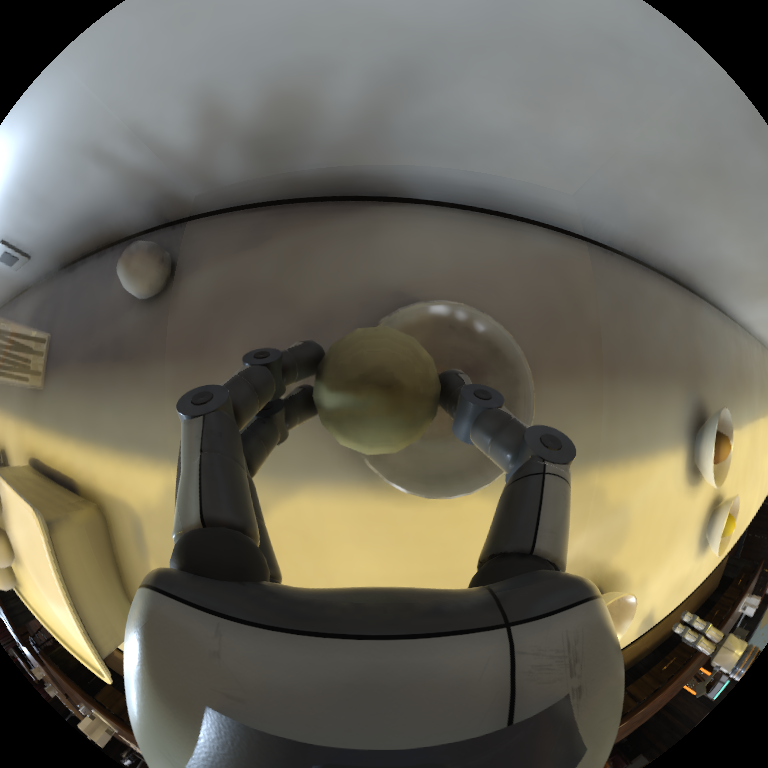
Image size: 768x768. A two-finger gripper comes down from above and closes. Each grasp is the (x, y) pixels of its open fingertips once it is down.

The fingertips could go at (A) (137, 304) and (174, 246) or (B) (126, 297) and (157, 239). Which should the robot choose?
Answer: B

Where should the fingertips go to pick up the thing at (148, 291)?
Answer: [[127, 297], [162, 241]]

